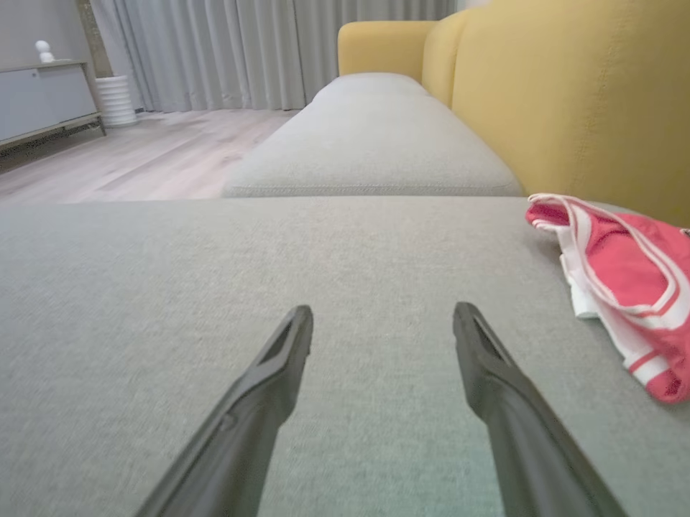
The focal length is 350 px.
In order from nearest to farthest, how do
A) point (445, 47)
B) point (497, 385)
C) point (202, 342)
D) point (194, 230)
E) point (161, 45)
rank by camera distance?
point (497, 385), point (202, 342), point (194, 230), point (445, 47), point (161, 45)

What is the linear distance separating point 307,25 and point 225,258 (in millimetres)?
3658

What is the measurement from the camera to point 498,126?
85.4 centimetres

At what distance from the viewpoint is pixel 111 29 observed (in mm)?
3312

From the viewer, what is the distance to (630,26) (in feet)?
1.46

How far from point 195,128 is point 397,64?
1620mm

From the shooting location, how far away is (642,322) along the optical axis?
0.18 m

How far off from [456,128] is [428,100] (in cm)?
56.1

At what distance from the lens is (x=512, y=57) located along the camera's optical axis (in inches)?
31.00

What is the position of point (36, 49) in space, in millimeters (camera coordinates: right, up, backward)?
(-2114, 1431, -2616)

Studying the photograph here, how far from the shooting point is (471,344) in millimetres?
86

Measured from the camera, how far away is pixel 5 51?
2.41m

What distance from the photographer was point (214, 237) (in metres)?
0.34

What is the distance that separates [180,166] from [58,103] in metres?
1.14

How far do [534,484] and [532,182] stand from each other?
695 mm

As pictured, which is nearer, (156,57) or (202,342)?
(202,342)

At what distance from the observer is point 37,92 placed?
7.487 ft

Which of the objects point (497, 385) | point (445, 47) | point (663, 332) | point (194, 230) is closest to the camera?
point (497, 385)

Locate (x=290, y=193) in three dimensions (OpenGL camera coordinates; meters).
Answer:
(-0.095, 0.112, -0.643)

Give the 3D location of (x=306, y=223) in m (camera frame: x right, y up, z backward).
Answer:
(-0.038, 0.035, -0.367)

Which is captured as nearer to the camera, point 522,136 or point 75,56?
point 522,136

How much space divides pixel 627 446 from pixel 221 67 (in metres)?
4.10

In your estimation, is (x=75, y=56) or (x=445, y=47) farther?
(x=75, y=56)
